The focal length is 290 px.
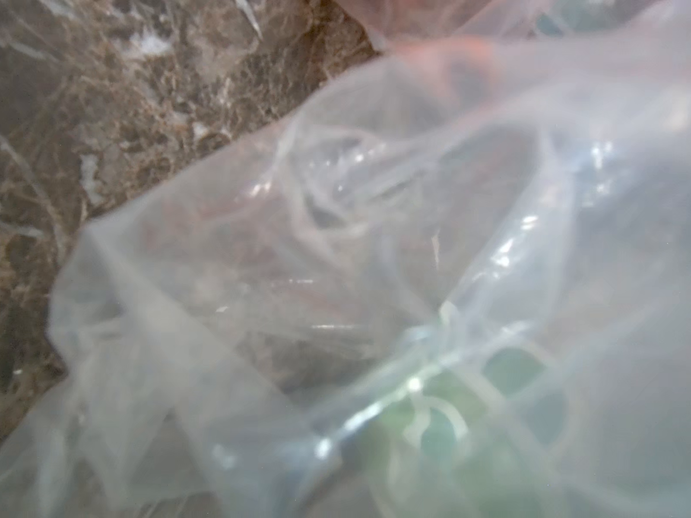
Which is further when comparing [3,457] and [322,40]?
[322,40]

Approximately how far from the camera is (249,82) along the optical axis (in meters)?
0.105

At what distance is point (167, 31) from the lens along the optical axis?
98mm

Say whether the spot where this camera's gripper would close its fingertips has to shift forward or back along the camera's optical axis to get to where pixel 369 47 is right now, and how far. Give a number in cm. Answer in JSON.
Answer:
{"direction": "forward", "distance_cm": 2.5}

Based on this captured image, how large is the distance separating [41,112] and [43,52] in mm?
19

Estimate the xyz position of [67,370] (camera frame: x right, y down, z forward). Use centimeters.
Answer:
(-8.5, 3.2, 8.2)

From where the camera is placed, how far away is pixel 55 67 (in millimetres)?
87

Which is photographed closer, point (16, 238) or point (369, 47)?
point (16, 238)

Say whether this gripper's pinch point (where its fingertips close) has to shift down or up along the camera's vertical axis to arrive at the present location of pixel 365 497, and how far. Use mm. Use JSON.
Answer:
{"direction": "down", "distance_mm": 25}

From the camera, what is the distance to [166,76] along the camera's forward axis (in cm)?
9.7

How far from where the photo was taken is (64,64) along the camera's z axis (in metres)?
0.088

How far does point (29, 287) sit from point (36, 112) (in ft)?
0.171

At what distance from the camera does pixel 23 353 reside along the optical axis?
82 millimetres

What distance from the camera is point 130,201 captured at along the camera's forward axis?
92 mm

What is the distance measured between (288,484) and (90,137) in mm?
124

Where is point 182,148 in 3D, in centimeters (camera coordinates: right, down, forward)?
(-5.8, -3.6, 9.8)

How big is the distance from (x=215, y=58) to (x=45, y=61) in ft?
0.174

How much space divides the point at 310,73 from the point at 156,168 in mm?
66

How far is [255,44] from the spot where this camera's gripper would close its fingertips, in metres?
0.129

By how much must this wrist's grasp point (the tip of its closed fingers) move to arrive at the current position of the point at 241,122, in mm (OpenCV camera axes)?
(-31, -97, 9)

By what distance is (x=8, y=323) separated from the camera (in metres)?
0.081

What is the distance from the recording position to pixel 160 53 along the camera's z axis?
0.097 m

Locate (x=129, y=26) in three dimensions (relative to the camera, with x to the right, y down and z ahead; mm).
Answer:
(-75, -75, 94)

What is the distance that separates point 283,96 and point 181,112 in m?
0.037
